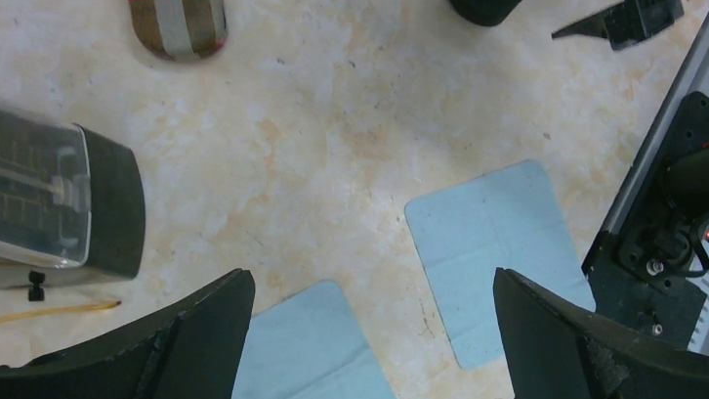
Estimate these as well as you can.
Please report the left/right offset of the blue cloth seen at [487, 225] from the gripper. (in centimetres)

right by 9.5

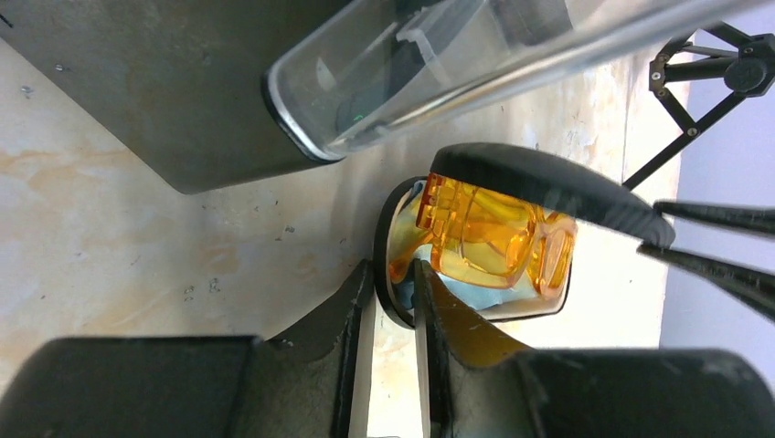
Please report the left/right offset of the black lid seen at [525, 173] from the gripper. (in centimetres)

right by 3.8

